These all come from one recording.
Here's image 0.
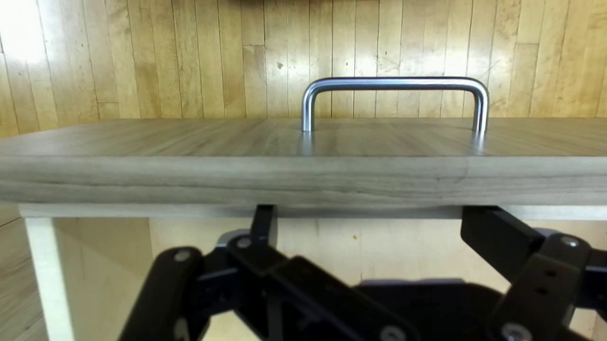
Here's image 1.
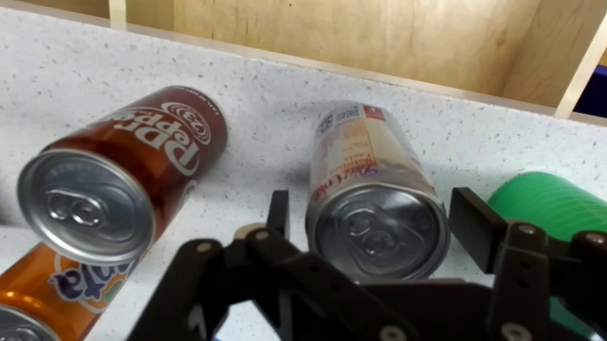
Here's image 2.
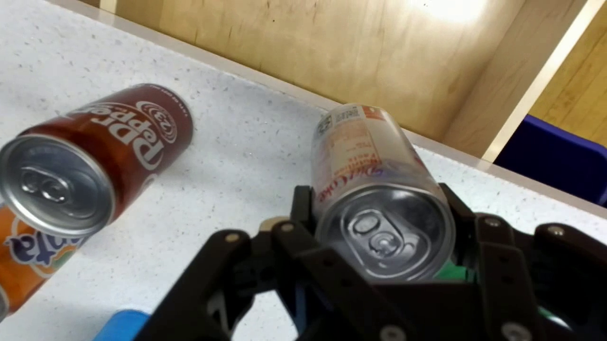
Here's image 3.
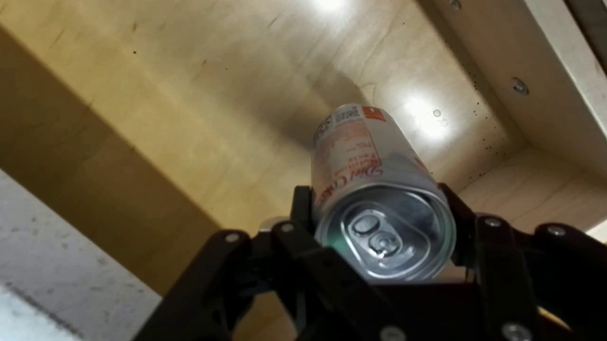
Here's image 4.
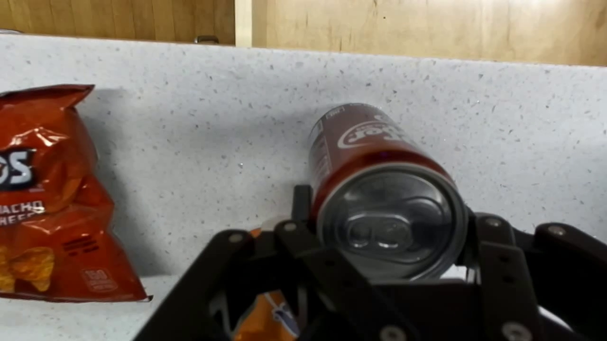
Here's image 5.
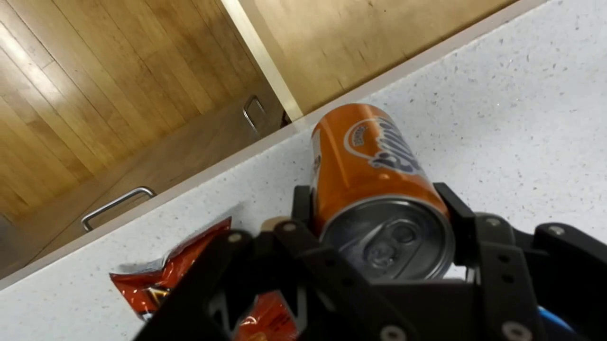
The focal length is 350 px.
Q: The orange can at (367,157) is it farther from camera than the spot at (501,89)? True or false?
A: false
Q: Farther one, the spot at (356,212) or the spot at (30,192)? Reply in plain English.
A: Seen from the camera, of the spot at (356,212) and the spot at (30,192) the further one is the spot at (30,192).
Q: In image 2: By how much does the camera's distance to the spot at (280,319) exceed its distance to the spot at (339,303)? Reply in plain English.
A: From the viewpoint, the spot at (280,319) is farther than the spot at (339,303) by approximately 27.5 cm.
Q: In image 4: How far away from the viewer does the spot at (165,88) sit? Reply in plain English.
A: Looking through the camera, the spot at (165,88) is about 20.7 cm away.
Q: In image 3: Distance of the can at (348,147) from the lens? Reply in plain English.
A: The camera is separated from the can at (348,147) by 16.1 cm.
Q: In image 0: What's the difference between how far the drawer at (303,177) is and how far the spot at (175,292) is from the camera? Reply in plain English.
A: The extra depth of the drawer at (303,177) over the spot at (175,292) is 5.0 cm.
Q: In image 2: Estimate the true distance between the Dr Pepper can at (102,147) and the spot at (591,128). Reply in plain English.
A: Taking depth into account, the Dr Pepper can at (102,147) and the spot at (591,128) are 130.8 cm apart.
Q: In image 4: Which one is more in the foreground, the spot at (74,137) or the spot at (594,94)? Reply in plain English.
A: Between the spot at (594,94) and the spot at (74,137), the nearer to the camera turns out to be the spot at (74,137).
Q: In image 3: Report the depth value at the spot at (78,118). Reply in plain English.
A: Relative to the camera, the spot at (78,118) sits at a depth of 24.9 cm.
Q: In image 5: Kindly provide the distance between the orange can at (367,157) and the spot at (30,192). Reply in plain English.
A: Going straight from the orange can at (367,157) to the spot at (30,192) covers 156.5 cm.
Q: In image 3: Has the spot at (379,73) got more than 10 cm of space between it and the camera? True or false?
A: true
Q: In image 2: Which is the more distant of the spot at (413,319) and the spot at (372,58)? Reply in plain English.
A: For the spot at (413,319) versus the spot at (372,58), the deeper object is the spot at (372,58).
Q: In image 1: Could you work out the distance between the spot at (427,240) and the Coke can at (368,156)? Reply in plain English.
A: The straight-line distance between the spot at (427,240) and the Coke can at (368,156) is 4.2 cm.
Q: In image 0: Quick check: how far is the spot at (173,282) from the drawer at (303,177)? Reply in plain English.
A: The distance of the spot at (173,282) from the drawer at (303,177) is about 6.4 cm.
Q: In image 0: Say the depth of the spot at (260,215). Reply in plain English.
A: The estimated depth of the spot at (260,215) from the camera is 13.4 cm.
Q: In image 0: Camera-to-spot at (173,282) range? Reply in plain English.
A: Along the camera's viewing axis, the spot at (173,282) is 9.5 cm out.
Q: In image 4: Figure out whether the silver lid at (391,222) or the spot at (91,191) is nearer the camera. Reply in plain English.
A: When the spot at (91,191) and the silver lid at (391,222) are compared by distance to the camera, the closer is the silver lid at (391,222).
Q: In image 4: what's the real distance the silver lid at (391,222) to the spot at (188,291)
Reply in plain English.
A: distance from the silver lid at (391,222) to the spot at (188,291) is roughly 6.9 cm
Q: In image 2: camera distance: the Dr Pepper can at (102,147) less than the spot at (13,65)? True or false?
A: true
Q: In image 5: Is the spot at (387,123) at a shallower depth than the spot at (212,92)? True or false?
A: true
